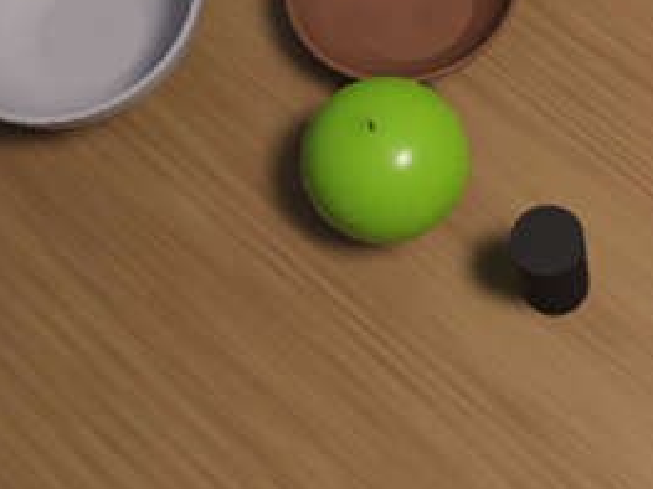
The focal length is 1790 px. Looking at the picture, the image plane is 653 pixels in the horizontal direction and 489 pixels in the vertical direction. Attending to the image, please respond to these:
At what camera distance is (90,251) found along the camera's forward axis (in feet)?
2.87

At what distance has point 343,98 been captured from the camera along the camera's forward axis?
808mm

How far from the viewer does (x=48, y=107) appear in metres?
0.89

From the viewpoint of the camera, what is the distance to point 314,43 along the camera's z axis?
2.810 feet
